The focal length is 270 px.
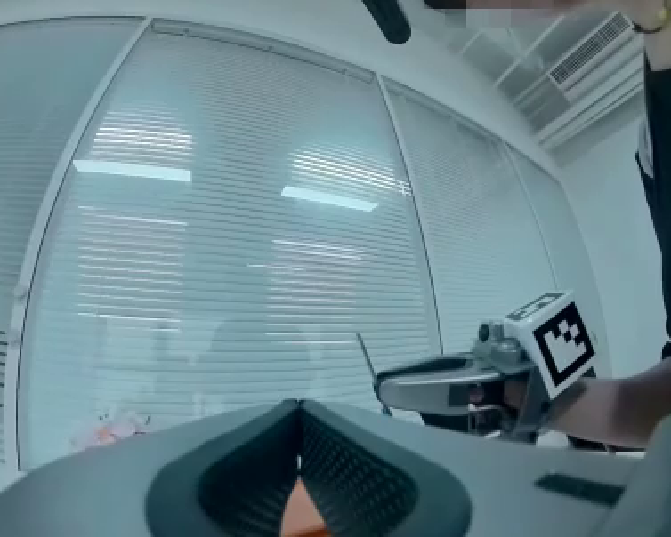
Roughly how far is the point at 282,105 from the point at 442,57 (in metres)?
1.660

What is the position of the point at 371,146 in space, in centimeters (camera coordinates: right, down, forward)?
(13.8, -44.3, 93.4)

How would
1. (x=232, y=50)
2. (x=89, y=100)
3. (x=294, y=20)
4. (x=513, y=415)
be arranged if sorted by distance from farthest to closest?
(x=294, y=20) → (x=232, y=50) → (x=89, y=100) → (x=513, y=415)

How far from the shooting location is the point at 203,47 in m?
0.764

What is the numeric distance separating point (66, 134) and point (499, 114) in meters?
2.495

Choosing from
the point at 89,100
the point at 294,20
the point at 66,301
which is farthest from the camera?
the point at 294,20

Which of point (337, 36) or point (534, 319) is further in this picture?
point (337, 36)

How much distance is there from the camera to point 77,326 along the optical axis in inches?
15.76

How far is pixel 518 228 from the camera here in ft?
4.145

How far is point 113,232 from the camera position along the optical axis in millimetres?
484

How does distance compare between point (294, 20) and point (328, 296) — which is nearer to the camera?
point (328, 296)

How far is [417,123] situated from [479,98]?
3.422 ft

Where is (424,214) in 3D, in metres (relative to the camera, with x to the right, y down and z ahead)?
(0.317, -0.190, 0.935)

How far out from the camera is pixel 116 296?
45.7cm

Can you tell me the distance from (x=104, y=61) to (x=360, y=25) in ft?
4.636

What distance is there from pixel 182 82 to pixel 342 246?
2.465ft

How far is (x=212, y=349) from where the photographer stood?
20.65 inches

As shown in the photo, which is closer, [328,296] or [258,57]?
[328,296]

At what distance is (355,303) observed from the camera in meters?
0.710

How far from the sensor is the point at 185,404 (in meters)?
0.467

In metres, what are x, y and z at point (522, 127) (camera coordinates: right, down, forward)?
(1.652, -1.195, 1.975)

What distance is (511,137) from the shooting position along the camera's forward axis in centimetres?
169.1

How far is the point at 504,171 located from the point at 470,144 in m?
0.295
